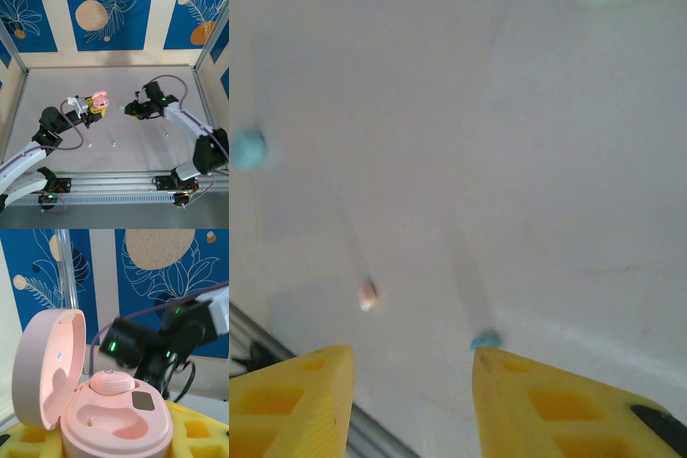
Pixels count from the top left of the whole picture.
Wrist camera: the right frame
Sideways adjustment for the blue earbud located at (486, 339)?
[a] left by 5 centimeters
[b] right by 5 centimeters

b

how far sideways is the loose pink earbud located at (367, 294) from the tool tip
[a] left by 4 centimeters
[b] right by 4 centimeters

a

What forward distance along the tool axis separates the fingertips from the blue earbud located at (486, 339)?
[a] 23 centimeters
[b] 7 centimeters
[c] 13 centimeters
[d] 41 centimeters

c

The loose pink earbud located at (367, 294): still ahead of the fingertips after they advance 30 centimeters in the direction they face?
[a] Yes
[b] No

b

